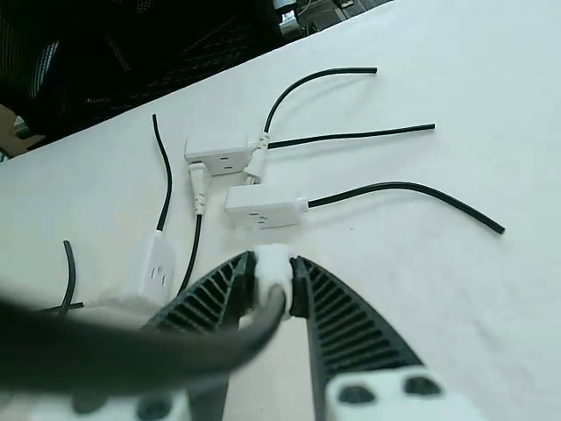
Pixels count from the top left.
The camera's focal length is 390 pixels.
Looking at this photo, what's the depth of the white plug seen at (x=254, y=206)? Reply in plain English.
The distance between the lens and the white plug seen at (x=254, y=206) is 0.261 m.

